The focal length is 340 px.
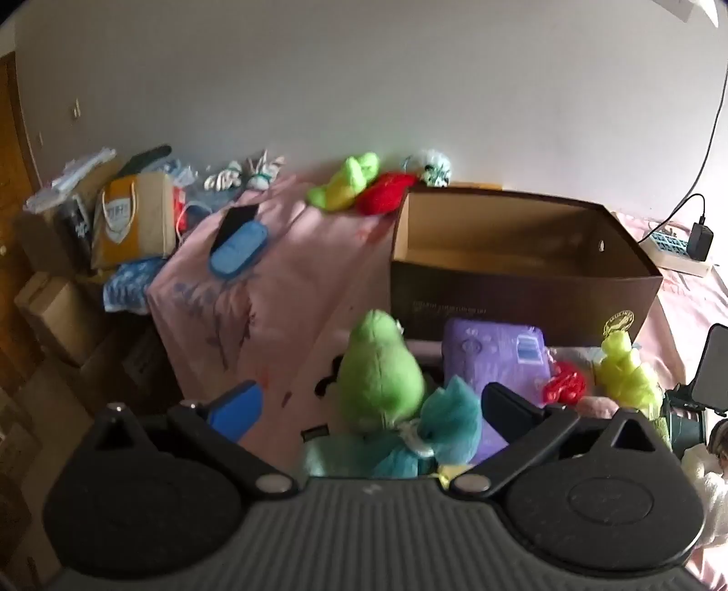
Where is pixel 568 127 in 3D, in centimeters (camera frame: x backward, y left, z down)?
(-58.7, -42.9, -38.9)

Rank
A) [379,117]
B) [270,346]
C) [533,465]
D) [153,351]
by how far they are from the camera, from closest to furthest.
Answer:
[533,465]
[270,346]
[379,117]
[153,351]

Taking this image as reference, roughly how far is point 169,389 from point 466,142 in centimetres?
134.4

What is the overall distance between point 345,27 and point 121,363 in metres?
1.230

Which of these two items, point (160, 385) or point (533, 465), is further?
point (160, 385)

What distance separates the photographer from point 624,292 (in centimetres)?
29.2

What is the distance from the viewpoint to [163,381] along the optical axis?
1126mm

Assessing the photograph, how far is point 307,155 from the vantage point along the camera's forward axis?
81.4 centimetres

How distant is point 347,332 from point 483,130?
0.559 m

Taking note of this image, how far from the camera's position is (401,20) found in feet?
1.772

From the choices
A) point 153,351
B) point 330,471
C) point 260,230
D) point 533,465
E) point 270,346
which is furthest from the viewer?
point 153,351

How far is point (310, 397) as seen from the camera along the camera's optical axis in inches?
13.37

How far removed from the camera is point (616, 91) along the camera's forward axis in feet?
1.598

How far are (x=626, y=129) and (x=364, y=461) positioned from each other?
826mm

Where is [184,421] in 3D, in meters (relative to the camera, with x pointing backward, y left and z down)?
(-0.079, 0.053, 0.033)

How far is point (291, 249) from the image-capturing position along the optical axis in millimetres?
582

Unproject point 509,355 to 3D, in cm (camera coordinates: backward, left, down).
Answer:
(-28.6, -12.1, 4.8)

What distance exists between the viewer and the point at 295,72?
672mm

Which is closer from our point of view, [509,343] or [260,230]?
[509,343]

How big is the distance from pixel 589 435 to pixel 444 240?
471mm

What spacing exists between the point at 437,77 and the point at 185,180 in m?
0.695

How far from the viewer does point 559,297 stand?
30.5cm

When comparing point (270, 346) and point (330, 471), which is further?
point (270, 346)
